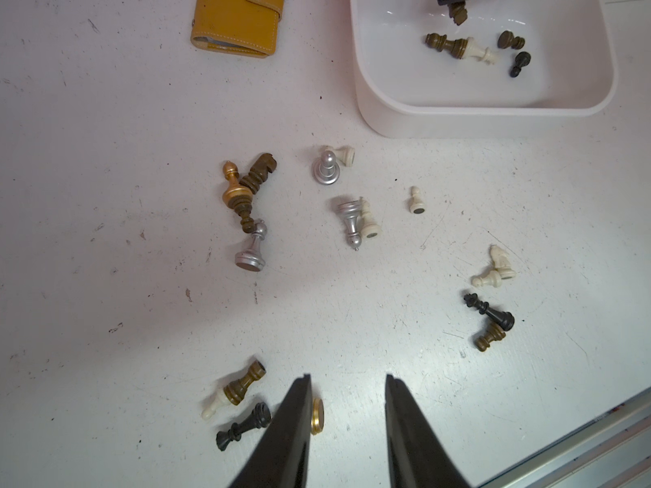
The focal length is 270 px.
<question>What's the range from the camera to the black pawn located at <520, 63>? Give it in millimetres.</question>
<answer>283 millimetres</answer>
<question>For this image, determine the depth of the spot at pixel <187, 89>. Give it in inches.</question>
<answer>10.6 inches</answer>
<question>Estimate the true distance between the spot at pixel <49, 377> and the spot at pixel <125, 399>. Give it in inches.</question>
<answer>2.3 inches</answer>
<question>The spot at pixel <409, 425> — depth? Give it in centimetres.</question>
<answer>7.0 centimetres</answer>
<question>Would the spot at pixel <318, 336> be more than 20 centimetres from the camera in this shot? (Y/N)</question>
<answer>Y</answer>
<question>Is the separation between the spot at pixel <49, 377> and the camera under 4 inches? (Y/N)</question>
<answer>N</answer>
